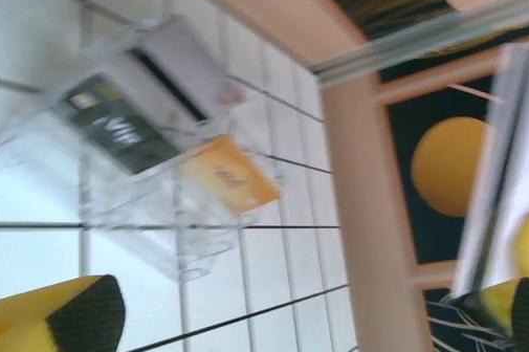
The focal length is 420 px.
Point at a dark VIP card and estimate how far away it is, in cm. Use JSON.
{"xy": [95, 106], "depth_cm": 28.7}
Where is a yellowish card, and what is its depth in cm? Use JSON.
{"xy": [223, 169], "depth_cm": 36.3}
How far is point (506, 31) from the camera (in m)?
0.742
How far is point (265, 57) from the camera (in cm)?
65.3
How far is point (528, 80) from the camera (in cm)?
13.2
